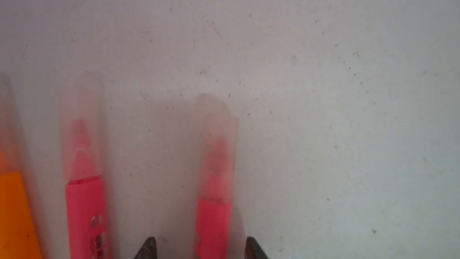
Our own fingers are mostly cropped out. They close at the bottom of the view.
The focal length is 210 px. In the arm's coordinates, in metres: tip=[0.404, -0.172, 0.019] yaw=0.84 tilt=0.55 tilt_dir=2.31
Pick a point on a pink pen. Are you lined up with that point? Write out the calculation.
Pink pen: pixel (212, 240)
Spot straight below the gripper: (199, 250)
Offset right in the picture ≈ 0.006 m
Offset up in the picture ≈ 0.005 m
Picture right, in the arm's axes = (cos(yaw), sin(yaw)) = (cos(0.84), sin(0.84)) = (0.667, 0.745)
Picture up, in the arm's axes = (-sin(yaw), cos(yaw)) = (-0.745, 0.667)
Move = offset right * picture right + offset up * picture up = 0.006 * (0.667, 0.745) + 0.005 * (-0.745, 0.667) = (0.000, 0.008) m
New position = tip + move = (0.404, -0.172) + (0.000, 0.008) = (0.404, -0.164) m
Length of the move = sqrt(0.000^2 + 0.008^2) = 0.008 m
Lined up (within 0.02 m)? 0.008 < 0.02, so yes
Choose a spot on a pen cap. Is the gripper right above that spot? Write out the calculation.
Pen cap: pixel (218, 143)
Spot straight below the gripper: (199, 250)
Offset right in the picture ≈ 0.010 m
Offset up in the picture ≈ 0.046 m
Picture right, in the arm's axes = (cos(yaw), sin(yaw)) = (cos(0.84), sin(0.84)) = (0.667, 0.745)
Picture up, in the arm's axes = (-sin(yaw), cos(yaw)) = (-0.745, 0.667)
Move = offset right * picture right + offset up * picture up = 0.010 * (0.667, 0.745) + 0.046 * (-0.745, 0.667) = (-0.028, 0.038) m
New position = tip + move = (0.404, -0.172) + (-0.028, 0.038) = (0.376, -0.134) m
Length of the move = sqrt((-0.028)^2 + 0.038^2) = 0.047 m
Lined up (within 0.02 m)? 0.047 >= 0.02, so no
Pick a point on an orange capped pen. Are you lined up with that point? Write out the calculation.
Orange capped pen: pixel (9, 240)
Spot straight below the gripper: (199, 250)
Offset right in the picture ≈ -0.081 m
Offset up in the picture ≈ 0.008 m
Picture right, in the arm's axes = (cos(yaw), sin(yaw)) = (cos(0.84), sin(0.84)) = (0.667, 0.745)
Picture up, in the arm's axes = (-sin(yaw), cos(yaw)) = (-0.745, 0.667)
Move = offset right * picture right + offset up * picture up = -0.081 * (0.667, 0.745) + 0.008 * (-0.745, 0.667) = (-0.060, -0.055) m
New position = tip + move = (0.404, -0.172) + (-0.060, -0.055) = (0.344, -0.227) m
Length of the move = sqrt((-0.060)^2 + (-0.055)^2) = 0.081 m
Lined up (within 0.02 m)? 0.081 >= 0.02, so no
